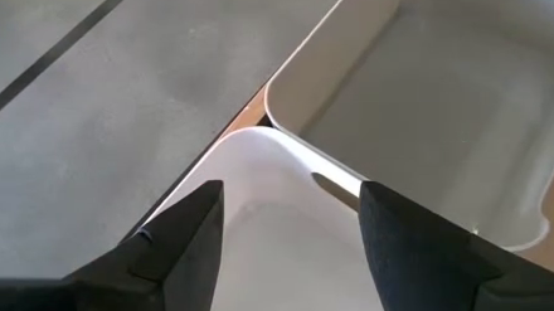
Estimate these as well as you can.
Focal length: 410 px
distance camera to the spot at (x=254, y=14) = 58.8 in
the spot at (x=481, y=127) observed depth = 10.5 in
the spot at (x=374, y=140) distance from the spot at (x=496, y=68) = 4.0 in
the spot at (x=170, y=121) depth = 51.8 in
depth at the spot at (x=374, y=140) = 10.8 in
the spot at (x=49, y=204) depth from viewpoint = 48.5 in
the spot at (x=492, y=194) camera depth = 9.8 in
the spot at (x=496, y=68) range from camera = 11.2 in
